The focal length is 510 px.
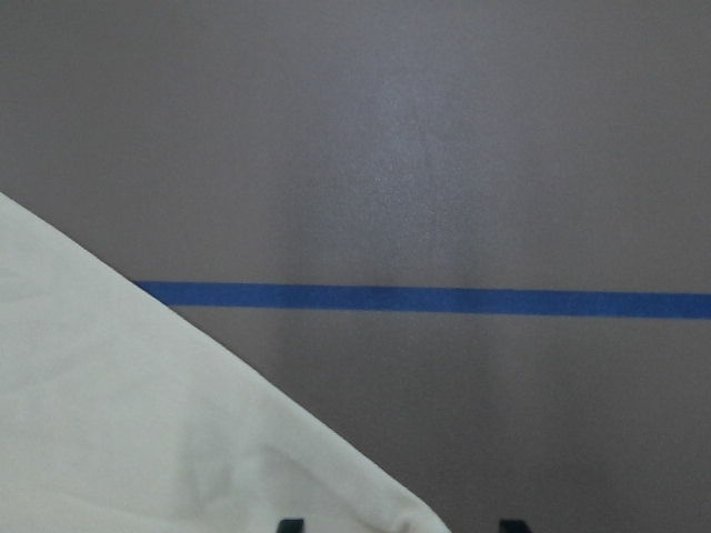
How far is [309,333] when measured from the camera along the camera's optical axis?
19.9 cm

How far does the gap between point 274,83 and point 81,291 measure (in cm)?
12.7

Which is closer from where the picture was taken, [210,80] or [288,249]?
[288,249]

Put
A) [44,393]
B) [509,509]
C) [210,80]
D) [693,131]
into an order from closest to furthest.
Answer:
[509,509], [44,393], [693,131], [210,80]

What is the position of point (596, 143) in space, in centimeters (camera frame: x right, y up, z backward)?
(10.3, 5.2, -22.2)

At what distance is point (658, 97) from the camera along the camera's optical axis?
0.23 metres

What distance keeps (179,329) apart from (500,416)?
0.412 ft

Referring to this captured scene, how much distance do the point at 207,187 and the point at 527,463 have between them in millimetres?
169

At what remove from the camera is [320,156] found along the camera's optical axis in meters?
0.23

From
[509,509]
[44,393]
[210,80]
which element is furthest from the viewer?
[210,80]

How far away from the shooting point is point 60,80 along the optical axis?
253 mm

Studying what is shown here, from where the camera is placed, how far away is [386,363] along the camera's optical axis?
19.3cm

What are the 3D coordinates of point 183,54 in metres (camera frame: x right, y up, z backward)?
(-0.086, 0.104, -0.254)

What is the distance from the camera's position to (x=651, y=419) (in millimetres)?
180

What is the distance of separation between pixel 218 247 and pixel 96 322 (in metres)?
0.06

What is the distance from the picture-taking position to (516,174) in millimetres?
219

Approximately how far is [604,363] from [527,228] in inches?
2.34

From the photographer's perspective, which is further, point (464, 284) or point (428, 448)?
point (464, 284)

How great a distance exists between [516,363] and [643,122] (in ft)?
0.41

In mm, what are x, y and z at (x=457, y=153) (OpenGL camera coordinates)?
(44, 49, -225)

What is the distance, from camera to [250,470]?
180 millimetres

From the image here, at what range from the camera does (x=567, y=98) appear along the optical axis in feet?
0.76
